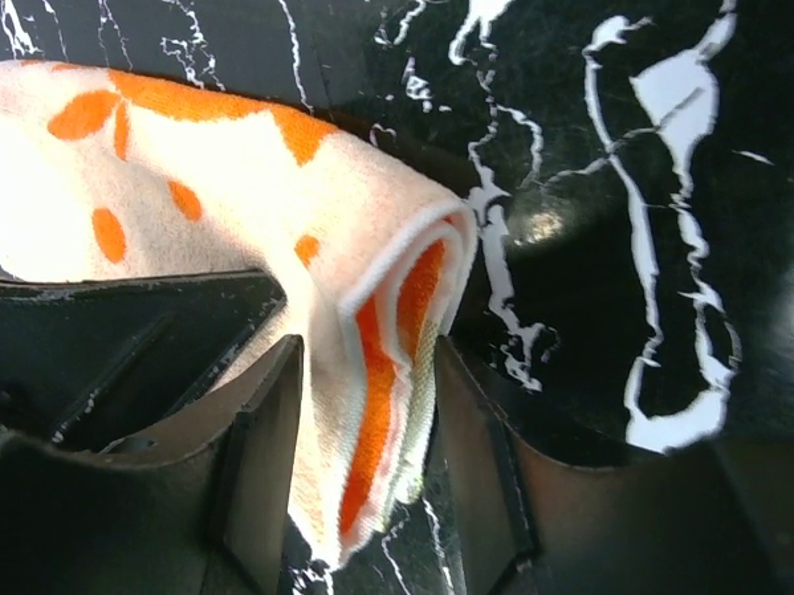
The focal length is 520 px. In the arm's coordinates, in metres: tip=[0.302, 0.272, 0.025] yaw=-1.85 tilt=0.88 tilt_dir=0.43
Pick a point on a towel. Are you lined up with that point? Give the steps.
Towel: at (126, 174)
Where the gripper would land if lowered vertically: (369, 350)
Offset right in the image ≈ -0.109 m
Offset up in the image ≈ 0.048 m
Image right, in the arm's axes = (cos(yaw), sin(yaw)) = (cos(-1.85), sin(-1.85)) = (-0.276, -0.961)
Image up, in the arm's axes = (-sin(yaw), cos(yaw)) = (0.961, -0.276)
Move = offset right * image right + offset up * image up = -0.109 * (-0.276, -0.961) + 0.048 * (0.961, -0.276) = (0.076, 0.092) m
Target = tip + move = (0.302, 0.272) + (0.076, 0.092) = (0.378, 0.364) m
Length of the move = sqrt(0.076^2 + 0.092^2) = 0.119 m
Lined up (within 0.02 m)? 0.119 >= 0.02, so no
